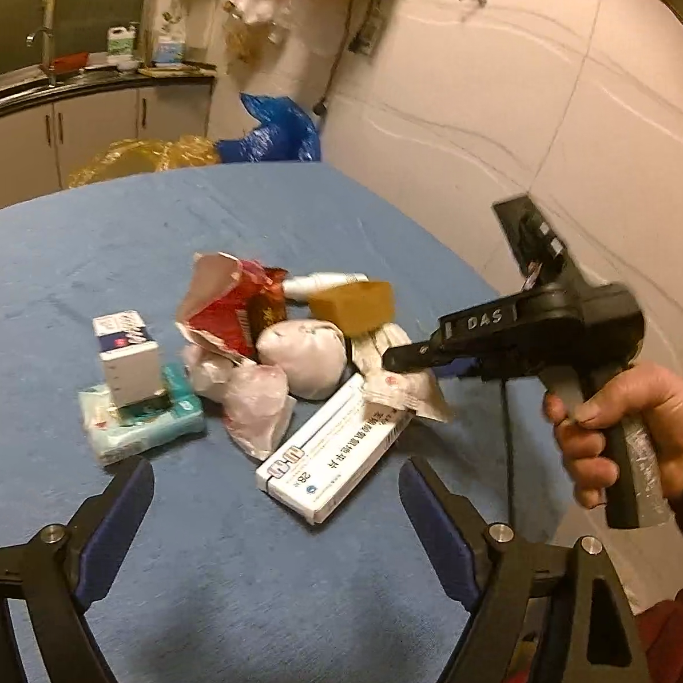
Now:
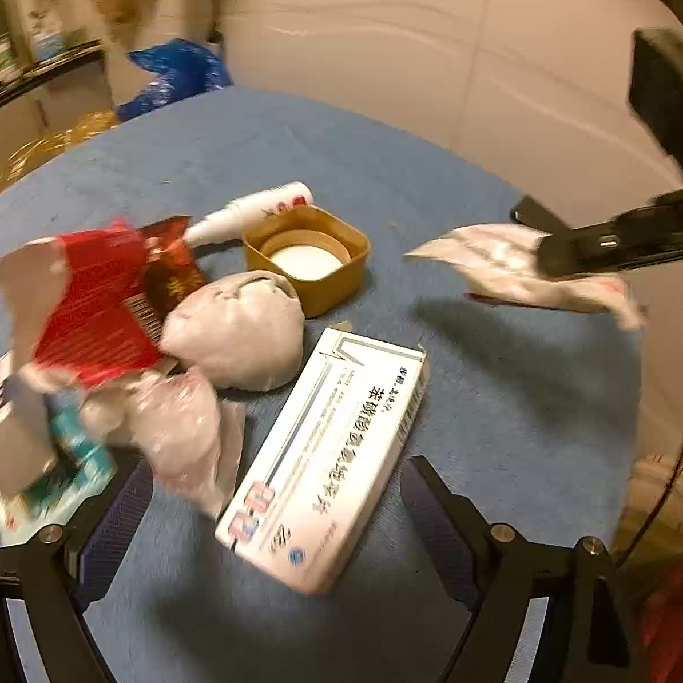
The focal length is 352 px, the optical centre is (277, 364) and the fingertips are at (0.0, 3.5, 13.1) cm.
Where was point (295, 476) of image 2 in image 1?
[319, 447]
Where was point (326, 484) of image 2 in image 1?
[338, 454]
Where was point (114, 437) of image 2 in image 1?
[211, 389]
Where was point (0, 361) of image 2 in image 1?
[126, 314]
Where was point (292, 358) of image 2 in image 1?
[331, 384]
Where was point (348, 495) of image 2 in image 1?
[350, 463]
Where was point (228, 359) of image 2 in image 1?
[297, 368]
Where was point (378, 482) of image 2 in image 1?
[370, 460]
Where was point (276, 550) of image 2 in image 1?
[298, 484]
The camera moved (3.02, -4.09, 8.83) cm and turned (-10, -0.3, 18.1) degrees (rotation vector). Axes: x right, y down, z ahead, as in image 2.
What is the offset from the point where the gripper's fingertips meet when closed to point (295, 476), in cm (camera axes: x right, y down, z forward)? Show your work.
Same point in image 1: (319, 447)
Lens distortion: small
Without the rotation = (319, 447) rotated by (10, 0.3, -18.1) degrees = (334, 368)
Parallax in y = 368 − 476 = -108 px
Pixels from centre = 368 − 364 = 4 px
Depth = (focal length × move down − pixels from centre × move ahead) ÷ parallax = (352 × (-4.09) − 4 × 8.83) ÷ (-108) = (-1439.68 − 35.32) ÷ (-108) = -1475 ÷ (-108) = 13.7 cm
Right of the camera = (x − centre x) × depth ÷ focal length = (295 − 277) × 13.7 ÷ 352 = 0.7 cm
Down from the camera = (y − centre y) × depth ÷ focal length = (476 − 364) × 13.7 ÷ 352 = 4.4 cm
From the fingertips = (right, down, depth) − fingertips = (0.7, 4.4, 13.7) − (0.0, 3.5, 13.1) = (0.7, 0.9, 0.6) cm
Between the fingers? maybe
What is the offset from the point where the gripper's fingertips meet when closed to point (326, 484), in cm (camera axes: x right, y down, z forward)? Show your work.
Same point in image 1: (338, 454)
Lens distortion: small
Without the rotation = (338, 454) rotated by (10, 0.3, -18.1) degrees = (353, 369)
Parallax in y = 369 − 484 = -115 px
Pixels from centre = 369 − 364 = 5 px
Depth = (focal length × move down − pixels from centre × move ahead) ÷ parallax = (352 × (-4.09) − 5 × 8.83) ÷ (-115) = (-1439.68 − 44.15) ÷ (-115) = -1483.83 ÷ (-115) = 12.9 cm
Right of the camera ≈ 1.9 cm
Down from the camera ≈ 4.6 cm
From the fingertips = (right, down, depth) − fingertips = (1.9, 4.6, 12.9) − (0.0, 3.5, 13.1) = (1.9, 1.1, -0.2) cm
Between the fingers? maybe
